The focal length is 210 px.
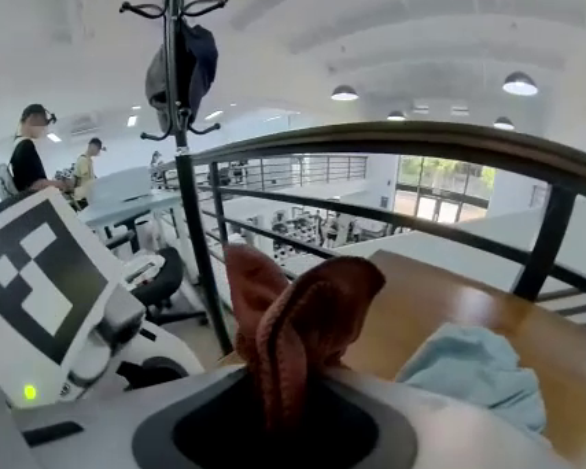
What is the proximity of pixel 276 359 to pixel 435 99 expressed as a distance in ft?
20.976

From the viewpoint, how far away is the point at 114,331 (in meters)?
0.076

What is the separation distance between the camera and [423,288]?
12.78 inches

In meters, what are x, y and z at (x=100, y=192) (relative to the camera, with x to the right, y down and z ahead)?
(-1.554, -0.402, 1.321)

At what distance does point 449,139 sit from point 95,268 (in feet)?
1.851

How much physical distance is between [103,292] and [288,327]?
93 millimetres

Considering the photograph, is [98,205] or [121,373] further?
[98,205]

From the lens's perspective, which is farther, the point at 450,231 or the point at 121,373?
the point at 450,231

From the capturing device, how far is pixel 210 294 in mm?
657

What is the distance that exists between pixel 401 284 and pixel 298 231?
499.7 cm

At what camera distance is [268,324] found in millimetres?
81

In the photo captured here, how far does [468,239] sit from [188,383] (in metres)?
0.568

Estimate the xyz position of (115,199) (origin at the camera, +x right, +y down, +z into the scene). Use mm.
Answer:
(-1456, -342, 1404)

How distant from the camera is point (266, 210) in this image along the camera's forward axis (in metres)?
4.890

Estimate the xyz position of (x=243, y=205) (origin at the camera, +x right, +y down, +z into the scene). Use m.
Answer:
(-1.117, -0.689, 4.681)

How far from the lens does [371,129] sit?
19.28 inches

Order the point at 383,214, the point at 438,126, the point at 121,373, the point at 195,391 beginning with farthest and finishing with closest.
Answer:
the point at 383,214, the point at 438,126, the point at 121,373, the point at 195,391

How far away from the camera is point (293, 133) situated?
0.672 metres

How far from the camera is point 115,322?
7.7cm

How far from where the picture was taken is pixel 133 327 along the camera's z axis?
90mm

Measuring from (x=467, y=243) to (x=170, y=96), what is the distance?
31.70 inches

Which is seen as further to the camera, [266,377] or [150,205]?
[150,205]

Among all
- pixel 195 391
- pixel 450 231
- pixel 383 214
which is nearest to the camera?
pixel 195 391
